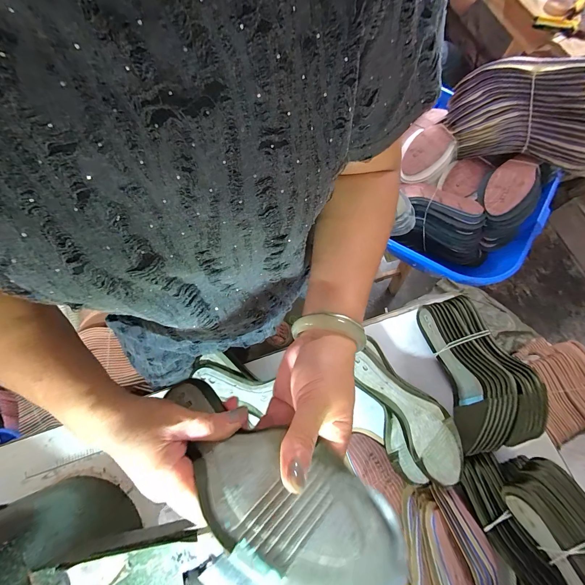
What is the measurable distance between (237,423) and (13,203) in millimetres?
199

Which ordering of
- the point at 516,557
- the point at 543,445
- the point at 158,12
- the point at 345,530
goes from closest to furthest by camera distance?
1. the point at 158,12
2. the point at 345,530
3. the point at 516,557
4. the point at 543,445

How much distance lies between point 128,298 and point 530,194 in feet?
2.50

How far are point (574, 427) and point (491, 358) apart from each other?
2.671 ft

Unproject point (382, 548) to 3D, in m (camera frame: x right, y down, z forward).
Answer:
(0.056, 0.158, 0.174)

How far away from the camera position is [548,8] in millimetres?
1033

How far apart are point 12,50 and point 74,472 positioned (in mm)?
593

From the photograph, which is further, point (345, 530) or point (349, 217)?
point (349, 217)

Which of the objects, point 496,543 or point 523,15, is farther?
point 523,15

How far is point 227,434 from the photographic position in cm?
22.7

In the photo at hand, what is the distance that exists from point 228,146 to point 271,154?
0.082 feet

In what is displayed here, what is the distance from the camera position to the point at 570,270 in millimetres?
1458

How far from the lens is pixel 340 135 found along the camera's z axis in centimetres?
18.1

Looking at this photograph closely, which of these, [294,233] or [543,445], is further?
[543,445]

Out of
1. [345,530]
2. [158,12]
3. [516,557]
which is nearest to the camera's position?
[158,12]

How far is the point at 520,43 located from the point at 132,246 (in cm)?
158.3

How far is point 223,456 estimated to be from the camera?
0.21 m

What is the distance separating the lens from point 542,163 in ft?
2.01

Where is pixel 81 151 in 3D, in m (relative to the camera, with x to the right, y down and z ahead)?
(-0.106, -0.070, 0.141)

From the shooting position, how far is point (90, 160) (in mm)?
145

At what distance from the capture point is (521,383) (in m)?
0.44

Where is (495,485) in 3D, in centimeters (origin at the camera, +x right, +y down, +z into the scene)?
(30.9, 29.3, 42.8)

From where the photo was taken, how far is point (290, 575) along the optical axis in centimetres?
16.1
